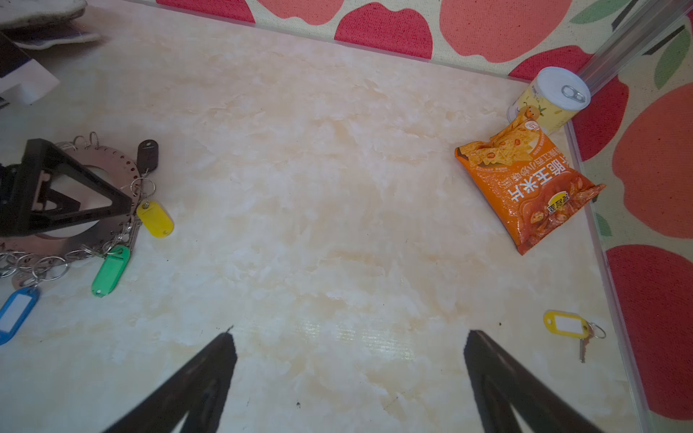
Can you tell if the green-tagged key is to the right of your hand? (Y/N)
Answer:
N
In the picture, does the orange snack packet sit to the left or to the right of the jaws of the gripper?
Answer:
right
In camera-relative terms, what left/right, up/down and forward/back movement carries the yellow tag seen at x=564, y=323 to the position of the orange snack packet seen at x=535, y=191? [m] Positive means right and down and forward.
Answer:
[-0.015, -0.142, 0.023]
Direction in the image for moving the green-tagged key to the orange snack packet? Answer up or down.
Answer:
up
